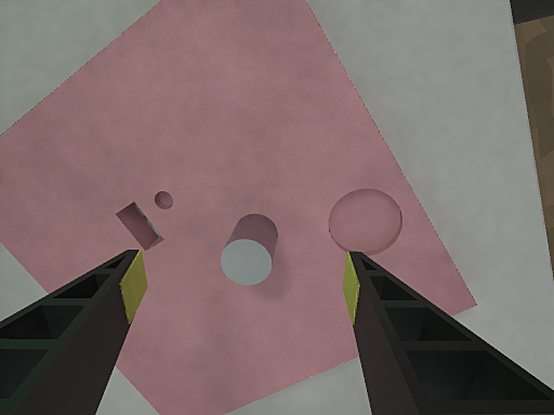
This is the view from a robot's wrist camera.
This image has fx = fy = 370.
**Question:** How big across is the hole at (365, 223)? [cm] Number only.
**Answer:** 3.9

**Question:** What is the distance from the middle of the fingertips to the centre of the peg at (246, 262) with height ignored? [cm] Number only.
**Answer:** 1.2

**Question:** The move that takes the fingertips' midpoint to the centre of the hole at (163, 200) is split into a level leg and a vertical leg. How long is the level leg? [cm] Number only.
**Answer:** 5.5

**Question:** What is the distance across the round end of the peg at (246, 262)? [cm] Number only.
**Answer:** 2.4

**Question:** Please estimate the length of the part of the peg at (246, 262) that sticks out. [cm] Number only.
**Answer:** 3.3

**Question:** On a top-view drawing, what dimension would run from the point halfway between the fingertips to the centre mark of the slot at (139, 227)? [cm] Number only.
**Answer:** 7.1

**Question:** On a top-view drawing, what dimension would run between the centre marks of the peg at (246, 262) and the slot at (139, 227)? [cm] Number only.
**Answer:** 6.6

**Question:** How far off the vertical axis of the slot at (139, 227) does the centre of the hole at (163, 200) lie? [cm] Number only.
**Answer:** 2.3

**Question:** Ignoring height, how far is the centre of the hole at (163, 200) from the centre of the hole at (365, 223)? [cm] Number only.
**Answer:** 10.9

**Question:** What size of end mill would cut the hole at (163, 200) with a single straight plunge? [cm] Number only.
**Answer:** 1.1

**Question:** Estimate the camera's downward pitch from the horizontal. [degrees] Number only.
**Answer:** 69

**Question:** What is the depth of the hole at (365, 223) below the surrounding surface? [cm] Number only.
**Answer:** 0.5

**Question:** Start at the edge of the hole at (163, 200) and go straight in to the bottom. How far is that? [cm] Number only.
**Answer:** 0.6

